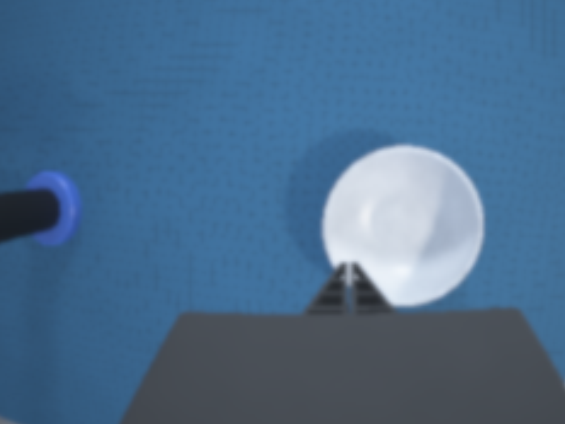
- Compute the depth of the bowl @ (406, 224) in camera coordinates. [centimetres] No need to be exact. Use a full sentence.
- The bowl @ (406, 224) sits 44 centimetres from the camera.
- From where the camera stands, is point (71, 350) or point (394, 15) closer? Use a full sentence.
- For point (71, 350) versus point (394, 15), closer to the camera is point (394, 15).
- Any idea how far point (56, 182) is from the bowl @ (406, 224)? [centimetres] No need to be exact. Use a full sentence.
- The distance from point (56, 182) to the bowl @ (406, 224) is 41 centimetres.
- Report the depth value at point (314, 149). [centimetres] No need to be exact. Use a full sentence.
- The picture puts point (314, 149) at a depth of 46 centimetres.
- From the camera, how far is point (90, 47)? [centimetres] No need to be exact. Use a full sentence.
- The distance from the camera to point (90, 47) is 49 centimetres.
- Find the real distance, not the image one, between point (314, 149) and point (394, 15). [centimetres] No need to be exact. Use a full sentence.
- In the real scene, point (314, 149) and point (394, 15) are separated by 17 centimetres, point to point.
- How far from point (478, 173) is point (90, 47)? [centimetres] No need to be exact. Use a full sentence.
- Measured point to point, point (90, 47) and point (478, 173) are 48 centimetres apart.
